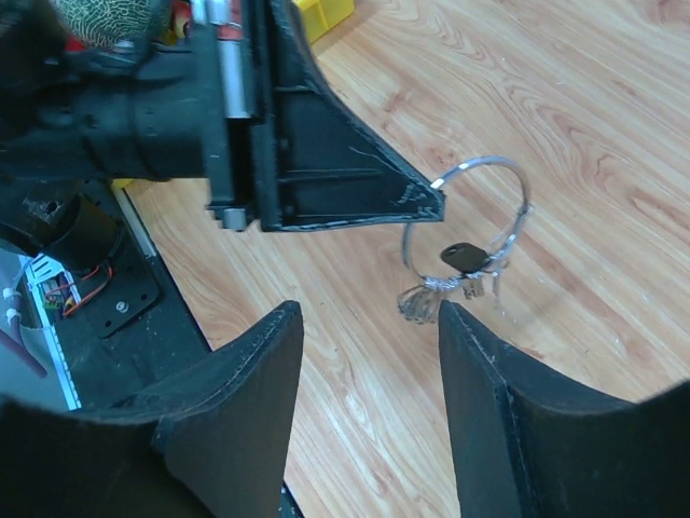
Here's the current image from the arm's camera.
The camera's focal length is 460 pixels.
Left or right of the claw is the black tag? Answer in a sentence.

I'd say right.

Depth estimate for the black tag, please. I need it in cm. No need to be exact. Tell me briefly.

Close to 29 cm.

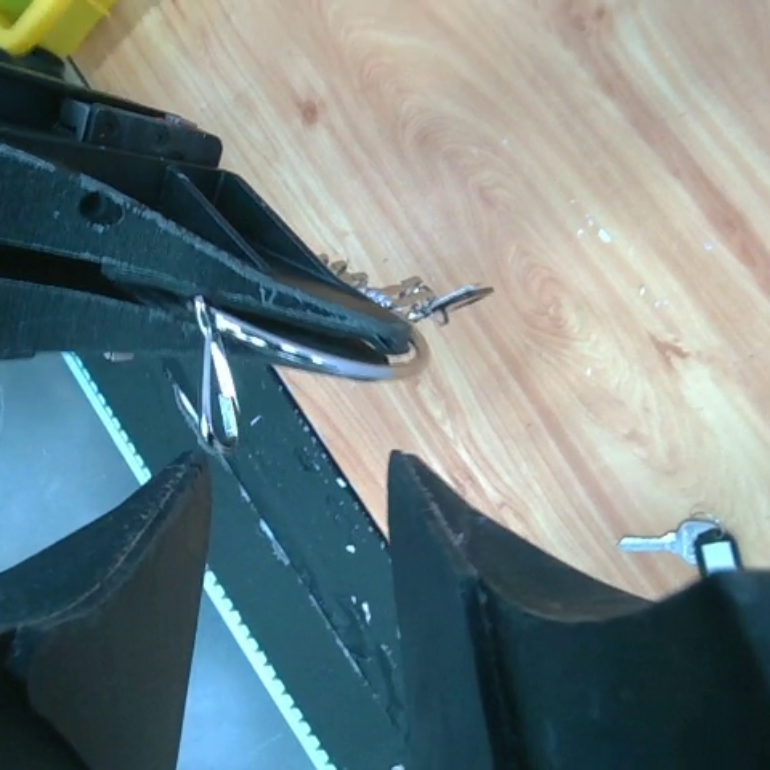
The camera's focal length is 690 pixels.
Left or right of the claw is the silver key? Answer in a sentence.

I'd say right.

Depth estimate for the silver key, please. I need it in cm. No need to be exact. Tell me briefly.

Close to 39 cm.

